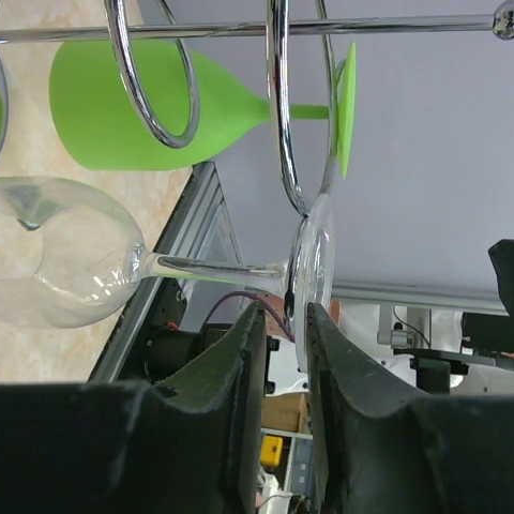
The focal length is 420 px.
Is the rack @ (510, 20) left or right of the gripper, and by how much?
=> 8.1 cm to the right, approximately.
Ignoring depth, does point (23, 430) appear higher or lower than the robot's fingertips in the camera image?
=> Point (23, 430) is lower in the camera image.
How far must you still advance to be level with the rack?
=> 8.2 cm ahead.
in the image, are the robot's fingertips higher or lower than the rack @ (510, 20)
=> In the image, the robot's fingertips appear lower than the rack @ (510, 20).
